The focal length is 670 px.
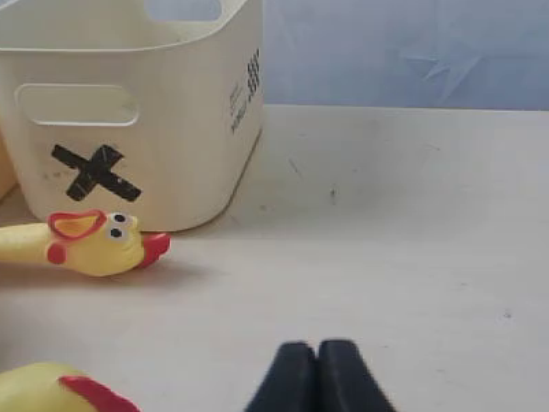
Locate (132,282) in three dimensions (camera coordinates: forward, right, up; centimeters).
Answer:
(45.7, -9.5, -5.1)

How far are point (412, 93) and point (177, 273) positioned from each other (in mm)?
439

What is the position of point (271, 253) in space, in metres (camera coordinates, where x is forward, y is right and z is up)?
(0.475, -0.002, -0.034)

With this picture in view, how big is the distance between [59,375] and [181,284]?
0.143 metres

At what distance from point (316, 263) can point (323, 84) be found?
40.1 centimetres

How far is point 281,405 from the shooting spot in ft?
0.301

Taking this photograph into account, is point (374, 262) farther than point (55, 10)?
No

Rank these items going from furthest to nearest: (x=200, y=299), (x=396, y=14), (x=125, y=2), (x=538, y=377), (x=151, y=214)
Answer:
1. (x=396, y=14)
2. (x=125, y=2)
3. (x=151, y=214)
4. (x=200, y=299)
5. (x=538, y=377)

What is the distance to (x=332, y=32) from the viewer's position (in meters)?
0.777

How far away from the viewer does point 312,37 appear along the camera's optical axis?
2.582 feet

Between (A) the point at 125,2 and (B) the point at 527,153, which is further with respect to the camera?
(A) the point at 125,2

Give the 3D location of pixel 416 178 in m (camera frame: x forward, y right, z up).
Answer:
(0.551, 0.118, 0.023)

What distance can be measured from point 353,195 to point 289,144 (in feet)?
0.358

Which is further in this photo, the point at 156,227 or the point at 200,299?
the point at 156,227

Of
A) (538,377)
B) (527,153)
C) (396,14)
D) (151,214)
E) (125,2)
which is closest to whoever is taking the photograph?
(538,377)

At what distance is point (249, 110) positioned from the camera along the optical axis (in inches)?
22.41

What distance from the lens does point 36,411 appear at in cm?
31.3

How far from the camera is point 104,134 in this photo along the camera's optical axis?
454 millimetres

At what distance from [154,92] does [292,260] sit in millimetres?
144

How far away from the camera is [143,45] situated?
26.24 inches

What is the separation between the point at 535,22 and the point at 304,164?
327mm

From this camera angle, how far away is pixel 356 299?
425 millimetres

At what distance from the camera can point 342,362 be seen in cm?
10.5
